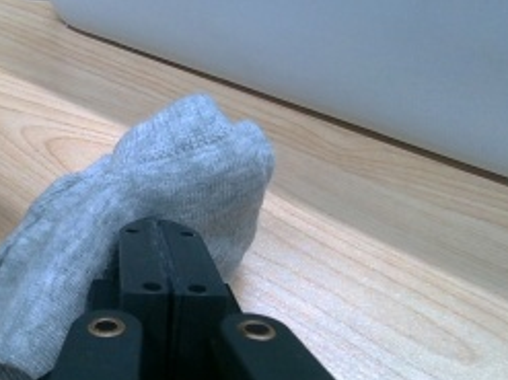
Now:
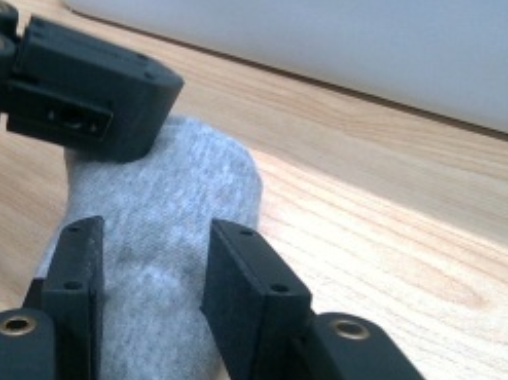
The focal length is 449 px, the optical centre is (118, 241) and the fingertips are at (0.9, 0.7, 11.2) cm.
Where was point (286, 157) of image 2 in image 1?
[280, 191]
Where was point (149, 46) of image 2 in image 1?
[146, 67]
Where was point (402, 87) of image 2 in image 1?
[399, 124]
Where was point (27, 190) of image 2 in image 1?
[13, 216]
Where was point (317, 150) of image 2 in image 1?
[312, 186]
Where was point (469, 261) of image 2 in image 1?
[463, 312]
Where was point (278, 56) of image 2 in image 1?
[275, 85]
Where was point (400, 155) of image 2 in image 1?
[395, 194]
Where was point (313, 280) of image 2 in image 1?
[301, 325]
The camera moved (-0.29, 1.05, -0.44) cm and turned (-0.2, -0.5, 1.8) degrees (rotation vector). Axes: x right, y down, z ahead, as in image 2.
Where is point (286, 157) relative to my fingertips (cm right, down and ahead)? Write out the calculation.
In image 1: (280, 191)
Lens distortion: small
Without the rotation = (280, 191) rotated by (0.2, 0.5, -1.8) degrees = (283, 184)
Disparity in y = 184 − 157 = 27 px
Pixels from centre = 184 − 241 = -57 px
Depth = (focal length × move down − pixels from centre × move ahead) ÷ disparity = (449 × 1.05 − (-57) × (-0.44)) ÷ 27 = (471.45 − 25.08) ÷ 27 = 446.37 ÷ 27 = 16.5 cm
Right of the camera = (x − centre x) × depth ÷ focal length = (286 − 118) × 16.5 ÷ 449 = 6.2 cm
Down from the camera = (y − centre y) × depth ÷ focal length = (157 − 241) × 16.5 ÷ 449 = -3.1 cm
From the fingertips = (right, down, depth) − fingertips = (6.2, -3.1, 16.5) − (0.9, 0.7, 11.2) = (5.3, -3.8, 5.3) cm
If I closed now, would that point be between the fingertips? no
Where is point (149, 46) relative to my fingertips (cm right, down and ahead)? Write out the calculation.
In image 1: (146, 67)
Lens distortion: small
Without the rotation = (146, 67) rotated by (0.2, 0.5, -1.8) degrees = (144, 64)
Disparity in y = 64 − 46 = 18 px
Pixels from centre = 64 − 241 = -177 px
Depth = (focal length × move down − pixels from centre × move ahead) ÷ disparity = (449 × 1.05 − (-177) × (-0.44)) ÷ 18 = (471.45 − 77.88) ÷ 18 = 393.57 ÷ 18 = 21.9 cm
Right of the camera = (x − centre x) × depth ÷ focal length = (149 − 118) × 21.9 ÷ 449 = 1.5 cm
Down from the camera = (y − centre y) × depth ÷ focal length = (46 − 241) × 21.9 ÷ 449 = -9.5 cm
From the fingertips = (right, down, depth) − fingertips = (1.5, -9.5, 21.9) − (0.9, 0.7, 11.2) = (0.6, -10.2, 10.7) cm
If I closed now, would that point be between the fingertips? no
